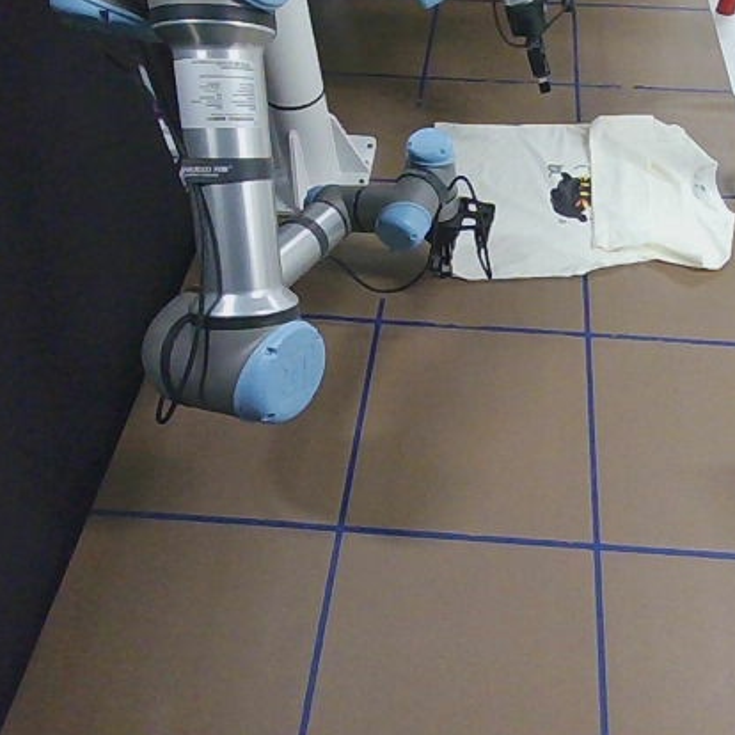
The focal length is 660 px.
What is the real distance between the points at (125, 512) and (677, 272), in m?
1.089
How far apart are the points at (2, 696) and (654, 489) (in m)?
1.001
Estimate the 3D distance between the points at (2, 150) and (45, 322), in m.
0.250
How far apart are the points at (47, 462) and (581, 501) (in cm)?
82.5
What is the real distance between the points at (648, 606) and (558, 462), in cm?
25.4
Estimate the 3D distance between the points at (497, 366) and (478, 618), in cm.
43.6
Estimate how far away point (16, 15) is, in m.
0.849
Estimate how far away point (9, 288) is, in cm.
88.1
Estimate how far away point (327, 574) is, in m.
0.981
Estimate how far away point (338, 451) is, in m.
1.098
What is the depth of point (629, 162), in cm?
150.6
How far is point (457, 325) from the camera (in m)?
1.249
